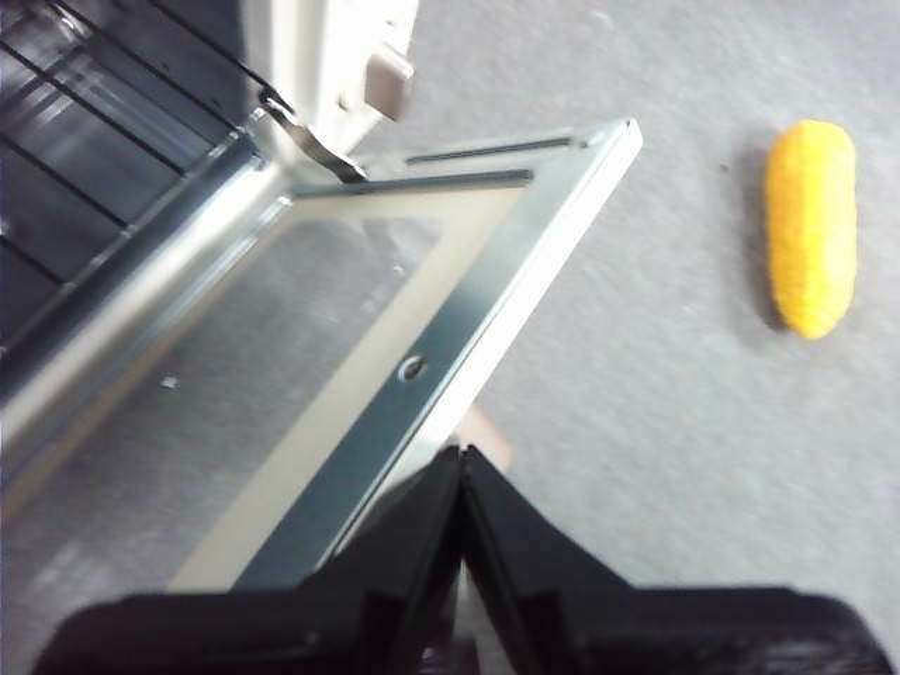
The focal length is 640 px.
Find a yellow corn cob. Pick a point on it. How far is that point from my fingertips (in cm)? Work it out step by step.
Where the fingertips would meet: pixel (465, 491), depth ~ 12.3 cm
Yellow corn cob: pixel (812, 227), depth ~ 34.7 cm
Forward = object depth - fingertip depth = 34.7 - 12.3 = 22.4 cm
Right of the fingertips ~ 18.9 cm
Down from the fingertips ~ -9.0 cm
Straight-line distance = sqrt(forward**2 + right**2 + down**2) = sqrt(22.4**2 + 18.9**2 + (-9.0)**2) = 30.7 cm
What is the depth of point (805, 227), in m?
0.35
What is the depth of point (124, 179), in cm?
26.5
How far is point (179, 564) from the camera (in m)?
0.25
